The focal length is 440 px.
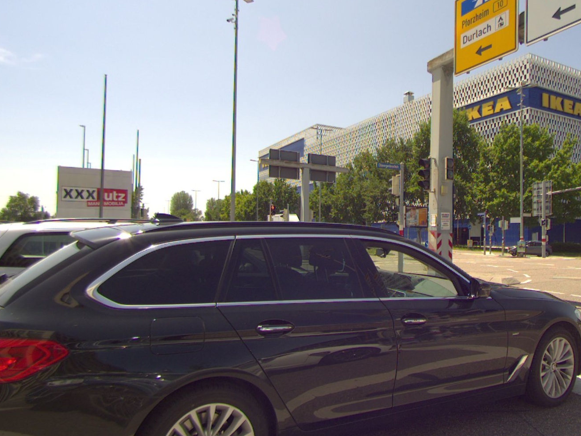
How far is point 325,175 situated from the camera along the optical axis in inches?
1163

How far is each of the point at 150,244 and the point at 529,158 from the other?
185ft

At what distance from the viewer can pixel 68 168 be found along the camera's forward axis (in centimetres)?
3444

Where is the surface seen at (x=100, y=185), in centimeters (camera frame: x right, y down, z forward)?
(-1436, -234, 3503)

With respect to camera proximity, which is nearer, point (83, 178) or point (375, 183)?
point (83, 178)

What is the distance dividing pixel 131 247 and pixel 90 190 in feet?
117

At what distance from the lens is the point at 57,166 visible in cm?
3421

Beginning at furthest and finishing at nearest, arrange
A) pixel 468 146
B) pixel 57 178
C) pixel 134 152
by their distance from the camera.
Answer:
pixel 468 146, pixel 134 152, pixel 57 178

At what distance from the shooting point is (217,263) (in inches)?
96.9

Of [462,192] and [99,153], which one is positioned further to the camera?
[462,192]

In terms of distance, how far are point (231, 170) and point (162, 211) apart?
68.9ft

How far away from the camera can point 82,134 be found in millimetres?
59122

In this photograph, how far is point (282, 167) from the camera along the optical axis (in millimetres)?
28412

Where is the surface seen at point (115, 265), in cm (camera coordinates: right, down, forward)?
(-86, 23, 225)

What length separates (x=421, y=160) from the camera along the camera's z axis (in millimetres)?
10967

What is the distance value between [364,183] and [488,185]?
89.5 ft

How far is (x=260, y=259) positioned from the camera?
264 cm

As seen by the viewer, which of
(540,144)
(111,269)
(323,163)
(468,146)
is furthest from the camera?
(468,146)

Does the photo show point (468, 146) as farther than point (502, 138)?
Yes

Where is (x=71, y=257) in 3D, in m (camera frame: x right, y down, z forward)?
(-1.10, 0.19, 2.34)

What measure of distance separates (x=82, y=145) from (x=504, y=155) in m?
52.7

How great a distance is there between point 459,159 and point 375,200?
1458 cm

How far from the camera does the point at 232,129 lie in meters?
23.7
